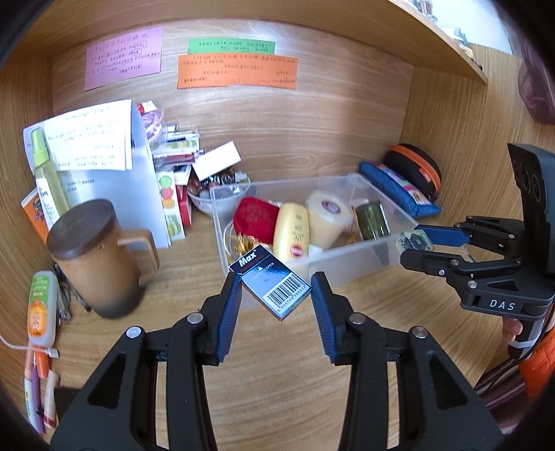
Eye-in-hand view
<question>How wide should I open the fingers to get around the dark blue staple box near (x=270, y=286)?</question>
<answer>2.7 cm</answer>
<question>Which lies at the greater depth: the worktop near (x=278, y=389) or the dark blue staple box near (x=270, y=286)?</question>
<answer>The worktop</answer>
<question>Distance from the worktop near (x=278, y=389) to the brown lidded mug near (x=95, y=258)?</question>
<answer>20.3 cm</answer>
